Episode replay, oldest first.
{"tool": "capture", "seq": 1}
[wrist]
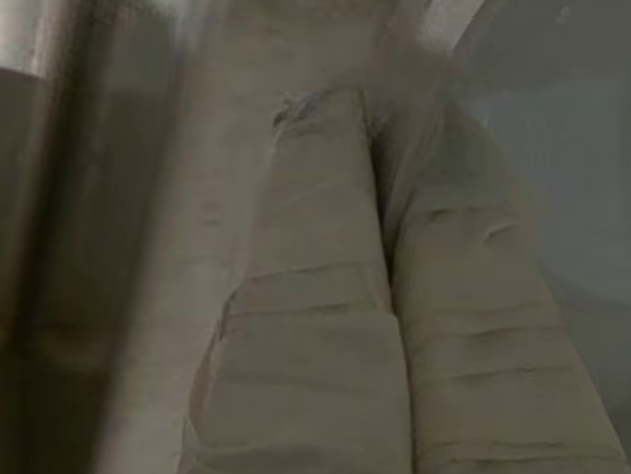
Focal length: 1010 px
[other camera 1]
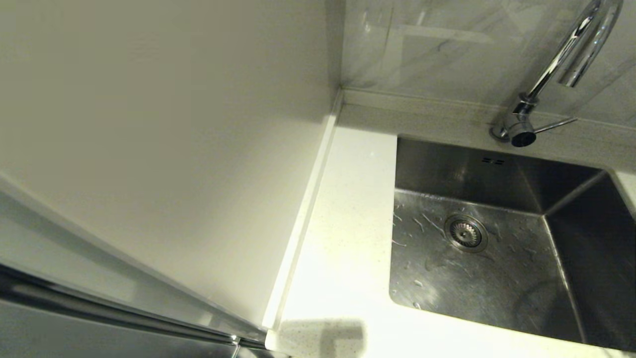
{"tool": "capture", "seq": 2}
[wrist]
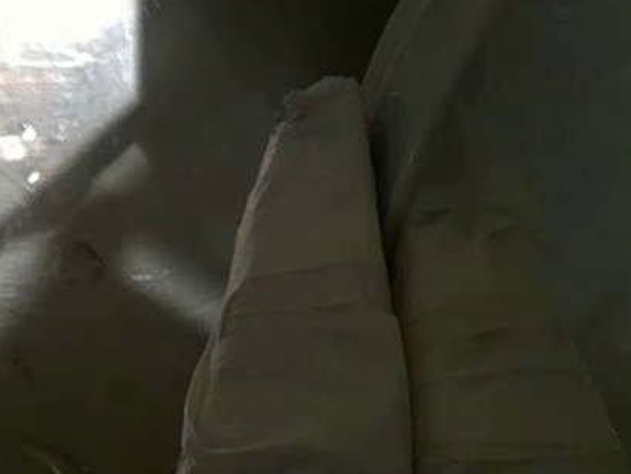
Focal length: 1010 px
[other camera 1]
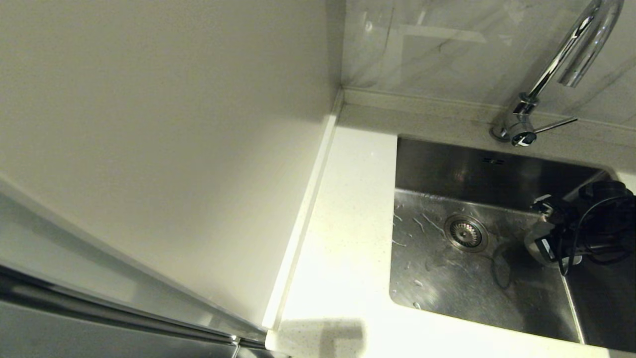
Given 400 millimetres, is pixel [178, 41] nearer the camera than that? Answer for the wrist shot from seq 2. Yes
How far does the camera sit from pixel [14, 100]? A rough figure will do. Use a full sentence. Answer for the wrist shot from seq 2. Measured from the camera, pixel [14, 100] is 184 millimetres away.
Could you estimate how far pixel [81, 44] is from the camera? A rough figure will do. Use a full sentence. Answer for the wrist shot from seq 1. The depth of pixel [81, 44] is 349 millimetres.
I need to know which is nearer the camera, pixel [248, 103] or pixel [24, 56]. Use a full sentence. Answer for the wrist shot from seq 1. Comparing pixel [248, 103] with pixel [24, 56], the nearer to the camera is pixel [248, 103].
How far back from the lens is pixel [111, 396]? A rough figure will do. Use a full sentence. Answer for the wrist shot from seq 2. Pixel [111, 396] is at a depth of 211 millimetres.
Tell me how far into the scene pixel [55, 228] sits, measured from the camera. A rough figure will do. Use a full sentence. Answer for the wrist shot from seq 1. Pixel [55, 228] has a depth from the camera of 361 millimetres.
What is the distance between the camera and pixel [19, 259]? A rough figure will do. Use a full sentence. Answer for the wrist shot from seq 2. From where the picture was taken, pixel [19, 259] is about 196 millimetres away.
